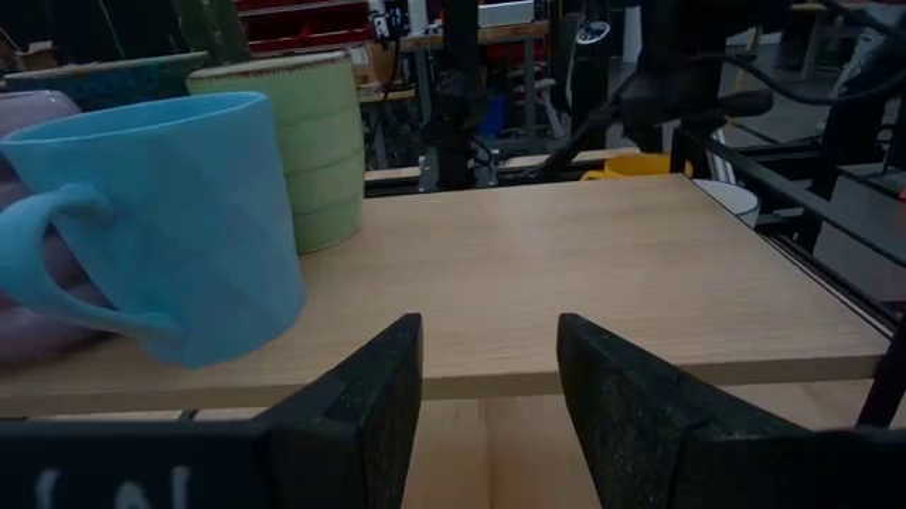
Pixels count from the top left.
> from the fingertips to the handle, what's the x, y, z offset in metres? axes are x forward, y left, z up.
(0.030, 0.127, 0.037)
